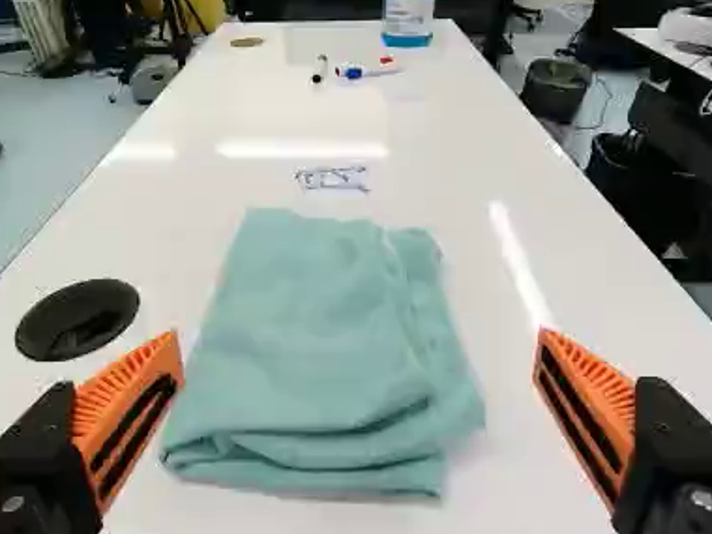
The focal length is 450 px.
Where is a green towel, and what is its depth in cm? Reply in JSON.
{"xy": [326, 358], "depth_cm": 27.8}
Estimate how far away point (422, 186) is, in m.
0.51
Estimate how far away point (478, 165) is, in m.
0.55
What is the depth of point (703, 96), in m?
0.83
